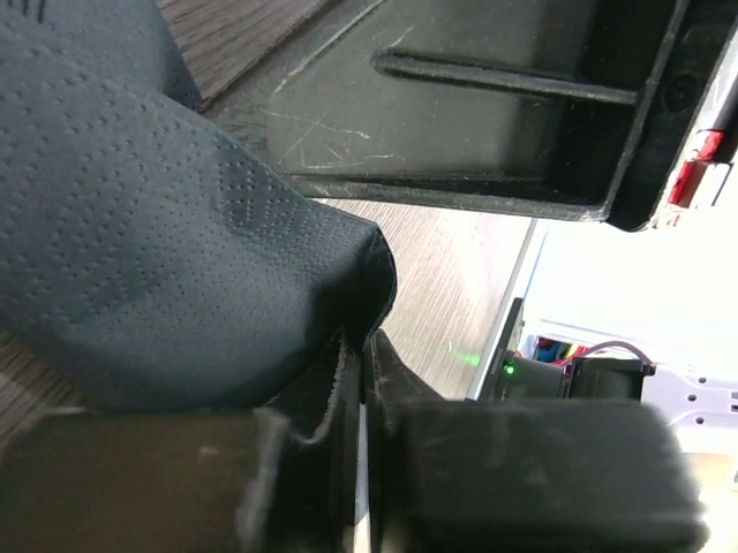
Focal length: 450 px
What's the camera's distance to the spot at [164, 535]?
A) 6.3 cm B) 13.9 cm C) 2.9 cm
C) 2.9 cm
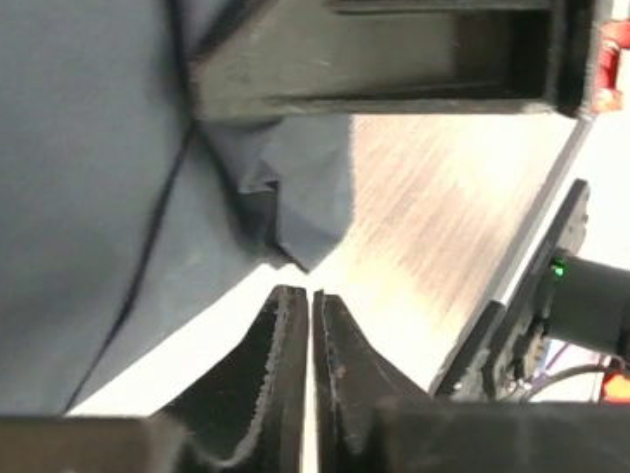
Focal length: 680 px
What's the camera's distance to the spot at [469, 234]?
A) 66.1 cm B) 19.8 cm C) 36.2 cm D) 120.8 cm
C) 36.2 cm
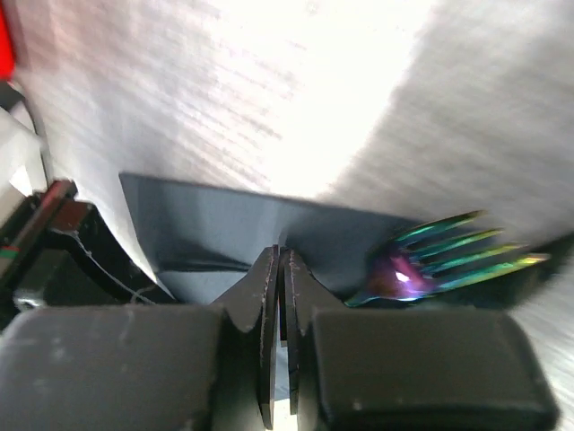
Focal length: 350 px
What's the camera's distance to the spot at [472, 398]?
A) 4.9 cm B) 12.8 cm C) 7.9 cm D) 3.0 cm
D) 3.0 cm
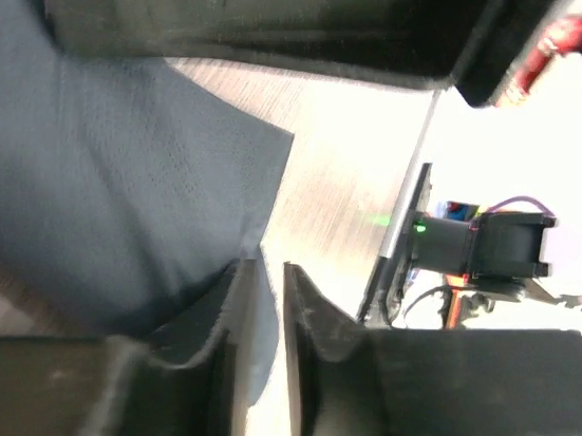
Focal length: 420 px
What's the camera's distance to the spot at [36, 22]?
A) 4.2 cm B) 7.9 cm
B) 7.9 cm
